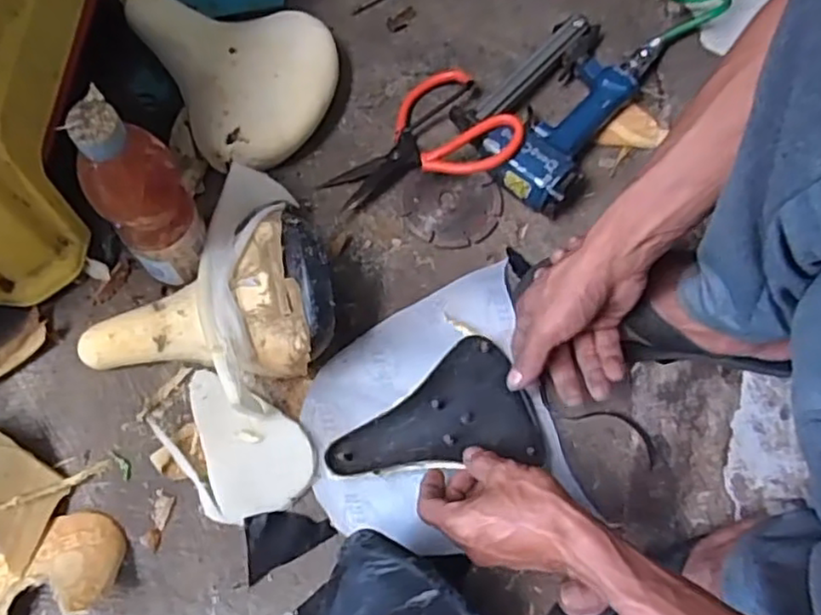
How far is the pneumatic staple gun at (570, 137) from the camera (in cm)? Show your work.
Endpoints: (657, 36), (536, 212)
Actual span ≈ 21.2 cm
Apparent span = √((657 − 536)² + (212 − 36)²) = 214 px
Focal length ≈ 670 px
Distance from the camera = focal length × actual span ÷ apparent span = 670 × 21.2 ÷ 214 = 66.4 cm
